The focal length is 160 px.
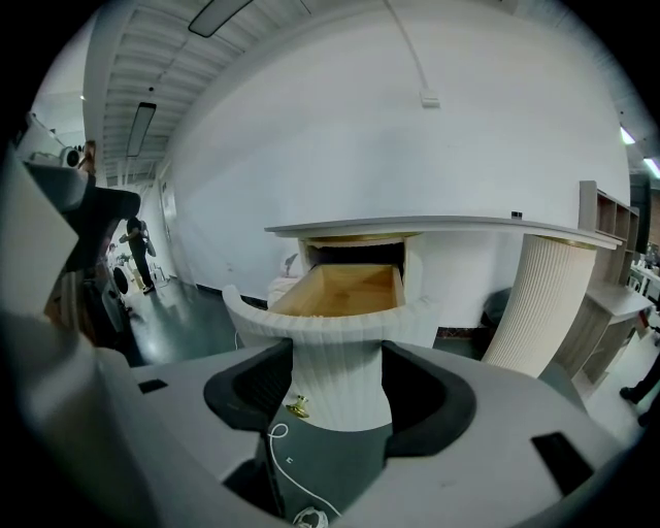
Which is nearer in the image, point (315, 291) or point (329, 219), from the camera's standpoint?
point (315, 291)

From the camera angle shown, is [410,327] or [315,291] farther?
[315,291]

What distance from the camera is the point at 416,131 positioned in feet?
1.809

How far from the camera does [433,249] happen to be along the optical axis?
685 mm

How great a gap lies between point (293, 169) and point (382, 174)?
529 mm

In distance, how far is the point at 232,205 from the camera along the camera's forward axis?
1.151 m

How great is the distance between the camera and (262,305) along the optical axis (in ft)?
4.600

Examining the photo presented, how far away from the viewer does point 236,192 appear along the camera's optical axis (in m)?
1.092

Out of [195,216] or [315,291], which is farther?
[195,216]

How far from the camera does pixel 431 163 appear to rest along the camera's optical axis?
578mm

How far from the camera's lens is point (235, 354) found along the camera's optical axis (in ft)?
0.244

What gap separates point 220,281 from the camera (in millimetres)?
1595

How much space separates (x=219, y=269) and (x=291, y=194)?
4.237 feet

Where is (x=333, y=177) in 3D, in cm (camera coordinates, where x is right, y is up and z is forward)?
(1.2, 46.5, 78.3)

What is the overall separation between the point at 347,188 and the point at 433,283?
68.0 cm

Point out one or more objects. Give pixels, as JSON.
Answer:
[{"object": "gold knob", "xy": [297, 407]}]

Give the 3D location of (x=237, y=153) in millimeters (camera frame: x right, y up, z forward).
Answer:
(-746, 878, 975)

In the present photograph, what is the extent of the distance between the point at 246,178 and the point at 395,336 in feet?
4.379
